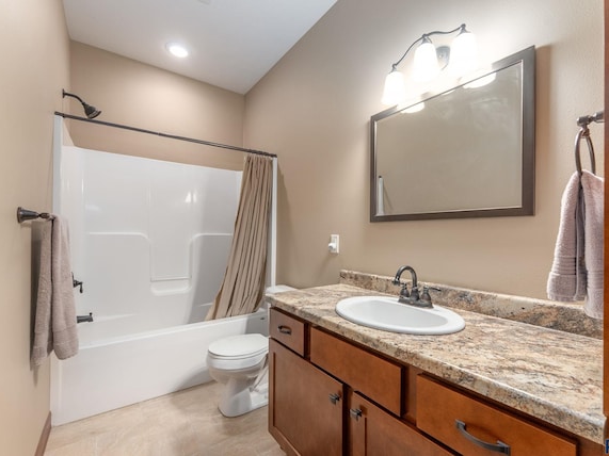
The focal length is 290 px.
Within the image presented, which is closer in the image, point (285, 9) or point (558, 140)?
point (558, 140)

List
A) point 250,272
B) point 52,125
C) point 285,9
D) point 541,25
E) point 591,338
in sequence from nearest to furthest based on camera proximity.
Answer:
point 591,338 < point 541,25 < point 52,125 < point 285,9 < point 250,272

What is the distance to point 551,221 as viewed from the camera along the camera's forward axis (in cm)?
97

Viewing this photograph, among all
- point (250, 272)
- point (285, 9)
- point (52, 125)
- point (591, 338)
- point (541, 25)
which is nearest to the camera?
point (591, 338)

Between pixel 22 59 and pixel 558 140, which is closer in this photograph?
pixel 558 140

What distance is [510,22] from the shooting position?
42.9 inches

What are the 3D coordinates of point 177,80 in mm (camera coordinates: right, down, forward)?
(-1297, -1512, 2971)

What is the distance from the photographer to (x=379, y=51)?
5.33 feet

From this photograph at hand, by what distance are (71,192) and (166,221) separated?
31.4 inches

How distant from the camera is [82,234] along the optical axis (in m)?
2.41

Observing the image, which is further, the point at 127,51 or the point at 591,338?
the point at 127,51

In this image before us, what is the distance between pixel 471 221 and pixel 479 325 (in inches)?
17.5

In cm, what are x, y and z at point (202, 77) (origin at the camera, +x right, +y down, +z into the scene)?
(-106, -157, 300)

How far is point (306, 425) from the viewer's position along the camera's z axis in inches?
46.4

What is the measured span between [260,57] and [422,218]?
2156mm

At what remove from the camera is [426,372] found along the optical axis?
76 centimetres

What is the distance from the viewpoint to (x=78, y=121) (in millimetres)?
2574

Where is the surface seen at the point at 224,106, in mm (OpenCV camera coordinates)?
(-894, -1369, 3241)

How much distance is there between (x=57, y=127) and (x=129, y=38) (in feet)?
3.91

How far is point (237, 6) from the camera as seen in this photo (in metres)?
2.03

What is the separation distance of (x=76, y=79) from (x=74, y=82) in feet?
0.11

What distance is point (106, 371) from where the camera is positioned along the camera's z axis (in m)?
1.83

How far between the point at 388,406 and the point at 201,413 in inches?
57.9
